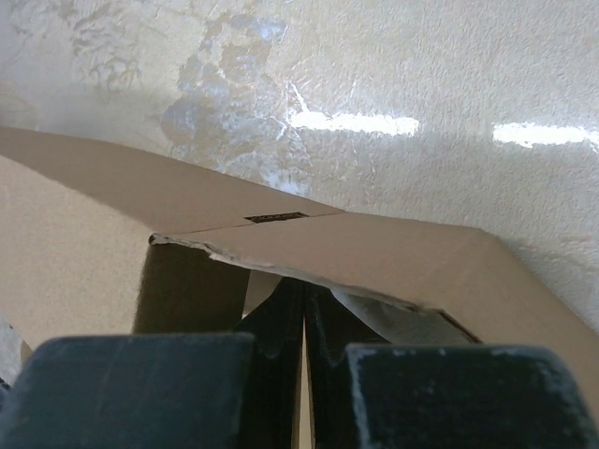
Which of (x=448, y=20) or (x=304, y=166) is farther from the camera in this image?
(x=304, y=166)

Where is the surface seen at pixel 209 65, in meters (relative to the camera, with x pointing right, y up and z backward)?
(-0.048, 0.082, -0.181)

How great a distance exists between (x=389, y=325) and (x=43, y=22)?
30.5 centimetres

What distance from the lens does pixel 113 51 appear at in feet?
0.719

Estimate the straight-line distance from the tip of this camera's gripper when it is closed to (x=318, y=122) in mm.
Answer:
64

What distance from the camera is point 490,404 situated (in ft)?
0.098

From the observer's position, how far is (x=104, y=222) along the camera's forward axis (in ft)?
0.293

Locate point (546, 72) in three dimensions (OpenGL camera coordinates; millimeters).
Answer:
(73, 49, -112)

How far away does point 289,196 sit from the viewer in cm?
15.4

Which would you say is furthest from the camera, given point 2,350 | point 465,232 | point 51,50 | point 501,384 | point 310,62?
point 2,350

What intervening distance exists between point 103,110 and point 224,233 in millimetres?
198

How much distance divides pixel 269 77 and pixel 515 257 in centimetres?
12.3

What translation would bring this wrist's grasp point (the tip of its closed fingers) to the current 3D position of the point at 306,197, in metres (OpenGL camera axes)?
(0.001, 0.032, -0.012)

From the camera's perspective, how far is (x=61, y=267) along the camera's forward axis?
0.330 ft

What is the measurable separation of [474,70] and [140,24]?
0.594 feet

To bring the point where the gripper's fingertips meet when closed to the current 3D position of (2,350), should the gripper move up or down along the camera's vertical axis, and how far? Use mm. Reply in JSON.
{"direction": "down", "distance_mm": 102}

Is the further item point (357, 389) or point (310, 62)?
point (310, 62)

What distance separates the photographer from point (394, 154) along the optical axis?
0.456 ft

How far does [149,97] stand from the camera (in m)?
0.207

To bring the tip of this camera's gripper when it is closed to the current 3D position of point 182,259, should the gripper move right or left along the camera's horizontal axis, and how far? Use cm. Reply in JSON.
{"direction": "left", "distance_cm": 2.9}

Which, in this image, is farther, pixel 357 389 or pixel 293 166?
pixel 293 166

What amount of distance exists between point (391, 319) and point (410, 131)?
0.239 ft

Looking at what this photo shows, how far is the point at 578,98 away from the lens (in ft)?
0.355

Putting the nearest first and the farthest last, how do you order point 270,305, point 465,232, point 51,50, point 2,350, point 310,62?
point 270,305, point 465,232, point 310,62, point 51,50, point 2,350

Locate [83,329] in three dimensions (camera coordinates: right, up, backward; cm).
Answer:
(-5.8, -2.6, -9.4)

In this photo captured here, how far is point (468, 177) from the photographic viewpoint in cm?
12.7

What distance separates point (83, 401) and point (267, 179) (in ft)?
0.478
